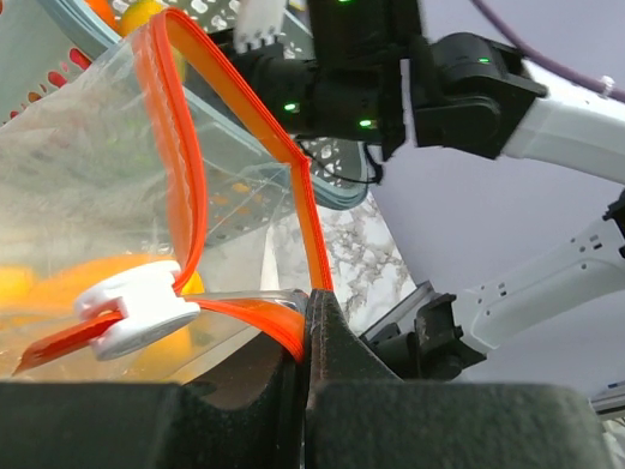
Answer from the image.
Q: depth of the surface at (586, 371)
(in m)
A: 0.758 m
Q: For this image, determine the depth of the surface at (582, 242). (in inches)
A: 17.7 in
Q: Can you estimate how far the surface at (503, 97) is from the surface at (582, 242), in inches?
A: 9.2 in
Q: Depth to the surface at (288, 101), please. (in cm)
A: 33.0 cm
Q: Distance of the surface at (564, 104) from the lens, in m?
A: 0.304 m
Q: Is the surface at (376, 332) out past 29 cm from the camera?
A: yes
